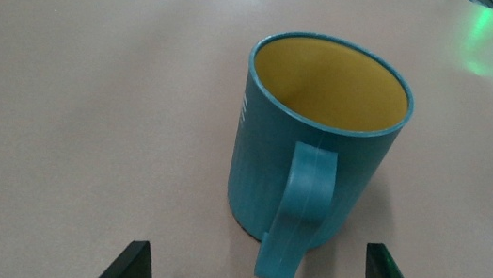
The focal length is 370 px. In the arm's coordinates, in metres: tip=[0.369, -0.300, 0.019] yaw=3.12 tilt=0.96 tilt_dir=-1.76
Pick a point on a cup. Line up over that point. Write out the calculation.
Cup: pixel (309, 145)
Where the gripper would land: (260, 249)
Gap right in the picture ~ 0.011 m
Gap up in the picture ~ 0.019 m
Picture right, in the arm's axes = (cos(yaw), sin(yaw)) = (cos(3.12), sin(3.12)) = (-1.000, 0.022)
Picture up, in the arm's axes = (-sin(yaw), cos(yaw)) = (-0.022, -1.000)
Move = gap right * picture right + gap up * picture up = 0.011 * (-1.000, 0.022) + 0.019 * (-0.022, -1.000) = (-0.011, -0.019) m
Target = tip + move = (0.369, -0.300) + (-0.011, -0.019) = (0.358, -0.319) m
Distance to move = sqrt((-0.011)**2 + (-0.019)**2) = 0.022 m
Lined up already (within 0.02 m)? 0.022 >= 0.02, so no
